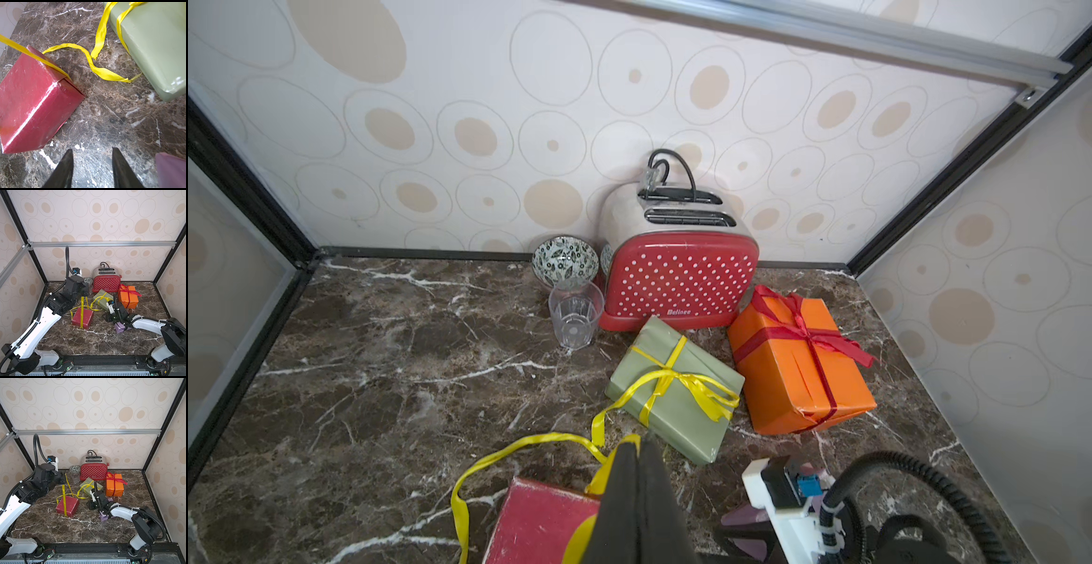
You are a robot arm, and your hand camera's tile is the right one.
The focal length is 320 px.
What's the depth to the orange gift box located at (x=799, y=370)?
about 18.2in
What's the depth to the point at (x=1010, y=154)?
about 21.9in
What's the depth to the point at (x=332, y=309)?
about 19.5in
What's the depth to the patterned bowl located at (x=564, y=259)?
about 24.0in
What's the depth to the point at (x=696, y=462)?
about 17.6in
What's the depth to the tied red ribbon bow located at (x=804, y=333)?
about 19.3in
